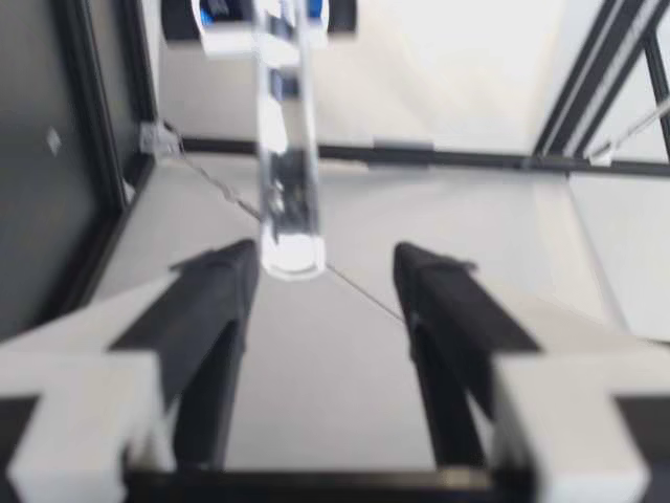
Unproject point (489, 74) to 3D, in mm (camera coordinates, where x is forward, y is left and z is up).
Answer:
(1016, -240, 284)

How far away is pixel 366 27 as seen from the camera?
3.181ft

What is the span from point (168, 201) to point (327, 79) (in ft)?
1.015

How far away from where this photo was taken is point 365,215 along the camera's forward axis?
35.49 inches

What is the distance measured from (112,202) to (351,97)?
0.406 metres

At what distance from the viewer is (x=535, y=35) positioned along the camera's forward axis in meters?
0.981

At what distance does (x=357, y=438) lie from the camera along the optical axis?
2.106 ft

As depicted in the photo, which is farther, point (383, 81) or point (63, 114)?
point (383, 81)

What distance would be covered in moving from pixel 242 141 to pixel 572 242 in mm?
496

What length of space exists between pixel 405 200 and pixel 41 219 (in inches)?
19.03

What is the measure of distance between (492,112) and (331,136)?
257 millimetres

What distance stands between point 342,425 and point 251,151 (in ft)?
1.624

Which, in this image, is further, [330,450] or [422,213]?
[422,213]

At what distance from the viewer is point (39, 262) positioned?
2.095 feet

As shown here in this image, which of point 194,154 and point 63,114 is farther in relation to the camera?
point 194,154

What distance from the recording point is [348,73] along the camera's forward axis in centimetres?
101.0

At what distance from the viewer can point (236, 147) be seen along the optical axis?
100.3 cm

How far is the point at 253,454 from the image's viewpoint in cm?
62.2

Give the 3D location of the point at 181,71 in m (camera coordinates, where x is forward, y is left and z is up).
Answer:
(1.031, 0.232, 0.293)

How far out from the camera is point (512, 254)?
2.815ft

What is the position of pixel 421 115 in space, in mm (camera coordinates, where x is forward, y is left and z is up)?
(1053, -141, 230)
